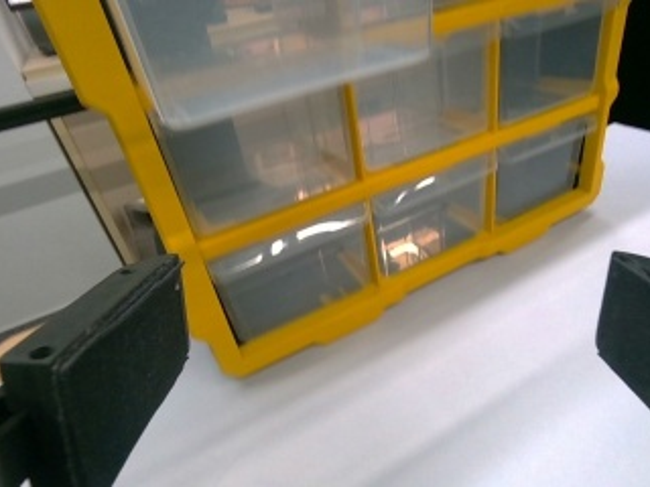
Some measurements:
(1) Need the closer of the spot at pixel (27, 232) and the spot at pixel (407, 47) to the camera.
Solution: the spot at pixel (407, 47)
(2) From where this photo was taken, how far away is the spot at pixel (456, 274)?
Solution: 39.1 cm
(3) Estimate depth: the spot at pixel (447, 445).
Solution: 26.2 cm
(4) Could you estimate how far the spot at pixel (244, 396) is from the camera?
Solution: 32.0 cm
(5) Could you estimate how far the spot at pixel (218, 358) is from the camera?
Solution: 30.6 cm
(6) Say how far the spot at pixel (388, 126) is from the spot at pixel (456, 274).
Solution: 15.9 cm
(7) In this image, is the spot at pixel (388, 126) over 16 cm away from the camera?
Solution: yep
